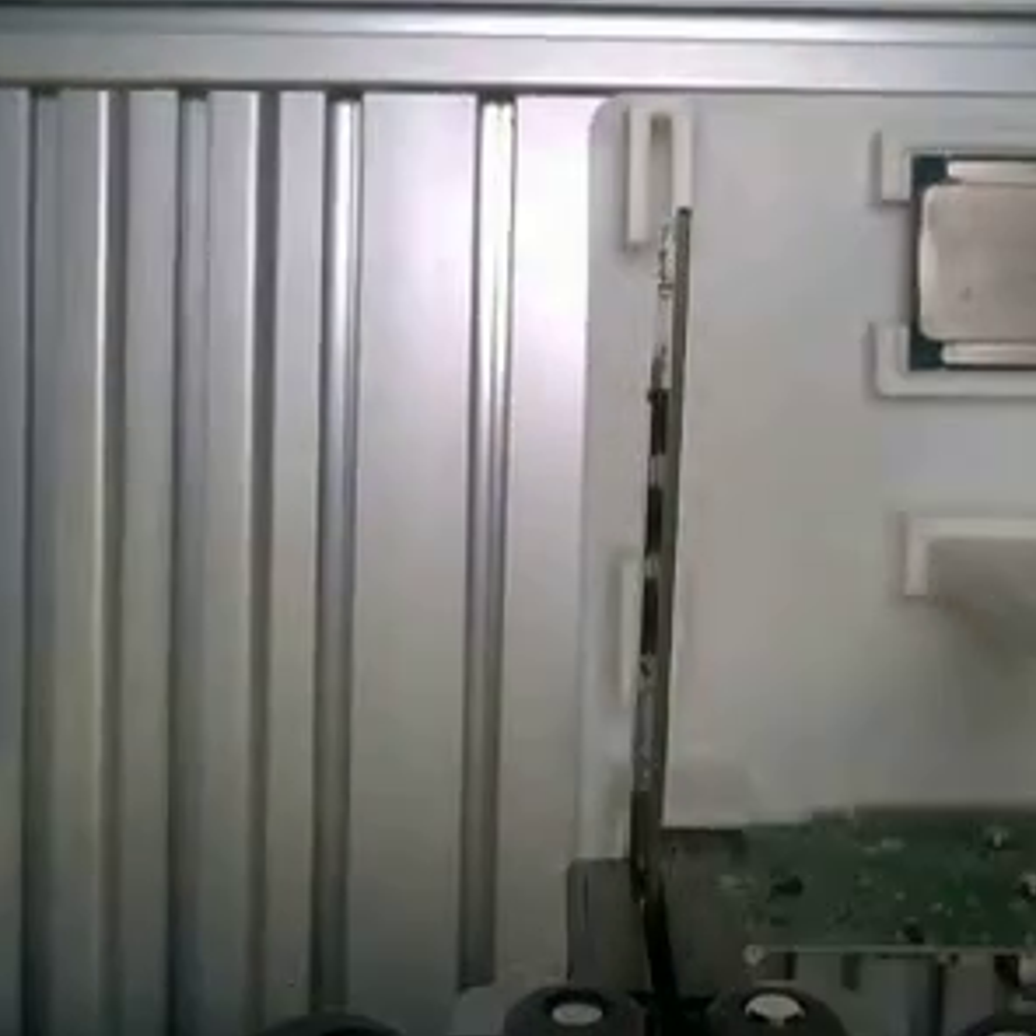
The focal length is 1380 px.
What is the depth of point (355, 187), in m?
0.359
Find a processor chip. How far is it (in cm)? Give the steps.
Location: (1002, 222)
Edge pixels: (1003, 368), (1007, 154)
Size in pixels = sqrt((1007 - 1003)^2 + (368 - 154)^2) = 214 px
Real size ≈ 5.1 cm
Depth = focal length * real size / size in pixels = 1380 * 5.1 / 214 = 32.9 cm
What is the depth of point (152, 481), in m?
0.361
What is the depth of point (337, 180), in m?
0.360
